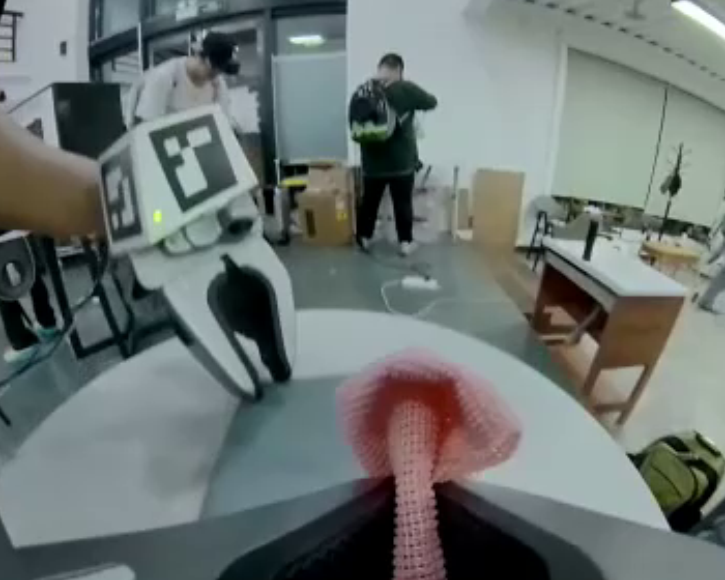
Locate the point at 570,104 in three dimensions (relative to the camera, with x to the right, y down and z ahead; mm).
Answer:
(2469, -2392, 3081)

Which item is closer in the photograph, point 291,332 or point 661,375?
point 291,332

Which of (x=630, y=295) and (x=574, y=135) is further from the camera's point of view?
(x=574, y=135)

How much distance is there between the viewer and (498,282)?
2.421m

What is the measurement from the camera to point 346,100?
3.446 m

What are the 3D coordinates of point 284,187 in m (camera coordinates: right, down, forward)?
(-0.814, -1.059, 3.210)

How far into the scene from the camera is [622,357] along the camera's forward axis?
41.12 inches

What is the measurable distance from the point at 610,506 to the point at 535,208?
4.112 meters

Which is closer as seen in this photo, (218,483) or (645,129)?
(218,483)

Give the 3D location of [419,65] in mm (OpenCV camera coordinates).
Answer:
(541, -2495, 3053)

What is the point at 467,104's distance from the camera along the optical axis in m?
3.149

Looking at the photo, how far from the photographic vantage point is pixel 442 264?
2744 millimetres

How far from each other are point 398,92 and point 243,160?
265.9 centimetres

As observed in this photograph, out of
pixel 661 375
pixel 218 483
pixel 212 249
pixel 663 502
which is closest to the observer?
pixel 218 483

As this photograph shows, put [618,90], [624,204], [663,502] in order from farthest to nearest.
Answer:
[624,204], [618,90], [663,502]

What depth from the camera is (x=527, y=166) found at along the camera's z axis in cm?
335.3

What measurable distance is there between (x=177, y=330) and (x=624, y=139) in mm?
5109

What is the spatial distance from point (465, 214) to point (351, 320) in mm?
3504

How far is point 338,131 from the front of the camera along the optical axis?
3573 mm

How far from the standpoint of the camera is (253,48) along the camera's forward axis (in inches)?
128.76

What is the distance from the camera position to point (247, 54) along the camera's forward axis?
3.303 metres

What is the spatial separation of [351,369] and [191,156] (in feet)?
0.678

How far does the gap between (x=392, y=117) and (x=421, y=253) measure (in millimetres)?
1257
